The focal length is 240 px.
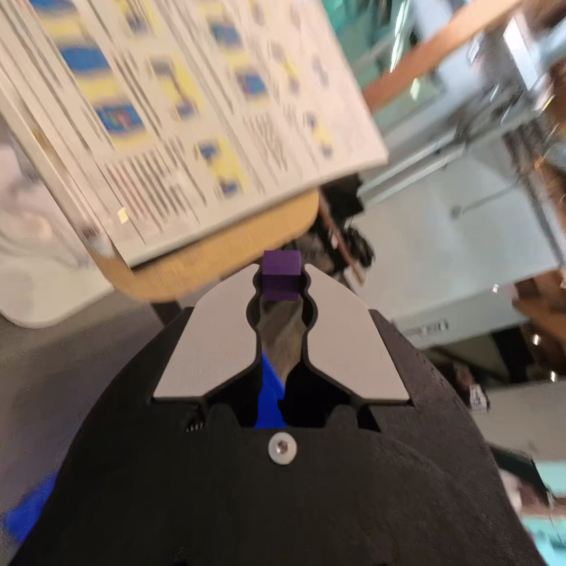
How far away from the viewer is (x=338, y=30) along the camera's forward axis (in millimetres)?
4145

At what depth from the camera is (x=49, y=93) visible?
199 millimetres

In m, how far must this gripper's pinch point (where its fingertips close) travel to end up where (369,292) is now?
4.73

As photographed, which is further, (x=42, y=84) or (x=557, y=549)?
(x=557, y=549)

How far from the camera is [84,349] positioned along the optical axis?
0.980 feet

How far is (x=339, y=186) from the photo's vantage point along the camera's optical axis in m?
1.57

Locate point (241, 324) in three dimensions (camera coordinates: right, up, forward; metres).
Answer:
(-0.015, -0.015, 0.086)

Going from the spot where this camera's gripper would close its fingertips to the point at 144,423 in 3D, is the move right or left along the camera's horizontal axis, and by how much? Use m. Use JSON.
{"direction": "left", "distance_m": 0.033}

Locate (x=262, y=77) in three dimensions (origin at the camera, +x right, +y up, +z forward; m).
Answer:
(-0.023, 0.234, 0.271)

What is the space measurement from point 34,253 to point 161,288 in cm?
20.9

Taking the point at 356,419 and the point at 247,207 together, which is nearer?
the point at 356,419

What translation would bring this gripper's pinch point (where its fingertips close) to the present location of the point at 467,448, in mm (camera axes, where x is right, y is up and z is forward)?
(42, -46, -91)

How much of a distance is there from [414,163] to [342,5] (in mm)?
3124

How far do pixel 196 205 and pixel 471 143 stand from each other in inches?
166.17

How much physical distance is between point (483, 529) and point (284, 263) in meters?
0.10

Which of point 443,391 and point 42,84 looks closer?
point 443,391

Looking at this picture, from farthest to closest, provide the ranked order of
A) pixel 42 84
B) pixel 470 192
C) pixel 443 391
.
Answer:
pixel 470 192 > pixel 42 84 > pixel 443 391

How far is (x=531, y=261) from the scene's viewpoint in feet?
11.74

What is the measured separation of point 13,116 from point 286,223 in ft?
0.75

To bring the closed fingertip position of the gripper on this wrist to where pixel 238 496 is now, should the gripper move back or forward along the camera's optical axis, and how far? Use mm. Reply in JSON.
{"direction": "back", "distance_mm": 101}

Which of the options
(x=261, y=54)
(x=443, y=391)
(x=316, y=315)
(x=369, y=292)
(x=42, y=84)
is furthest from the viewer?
(x=369, y=292)

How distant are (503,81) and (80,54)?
10.930 ft

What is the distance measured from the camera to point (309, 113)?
11.65 inches

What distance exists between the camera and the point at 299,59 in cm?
30.8

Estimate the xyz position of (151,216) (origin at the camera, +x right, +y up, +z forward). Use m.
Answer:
(-0.120, 0.061, 0.218)

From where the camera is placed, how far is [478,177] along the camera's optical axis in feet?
11.53

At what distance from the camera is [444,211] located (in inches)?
148.34
